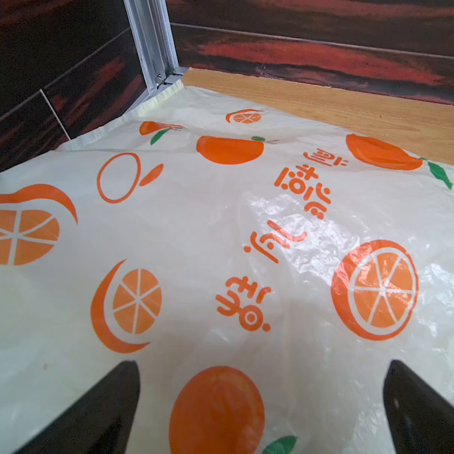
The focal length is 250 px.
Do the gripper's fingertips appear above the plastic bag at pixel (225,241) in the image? No.
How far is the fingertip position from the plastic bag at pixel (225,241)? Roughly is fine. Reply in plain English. Close to 8 cm.
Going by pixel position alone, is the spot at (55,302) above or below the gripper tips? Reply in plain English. The spot at (55,302) appears above the gripper tips in the image.
